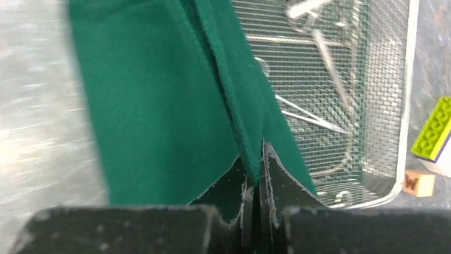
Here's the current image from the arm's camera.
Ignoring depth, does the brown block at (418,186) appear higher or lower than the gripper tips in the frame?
lower
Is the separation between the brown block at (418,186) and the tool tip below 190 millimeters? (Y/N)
N
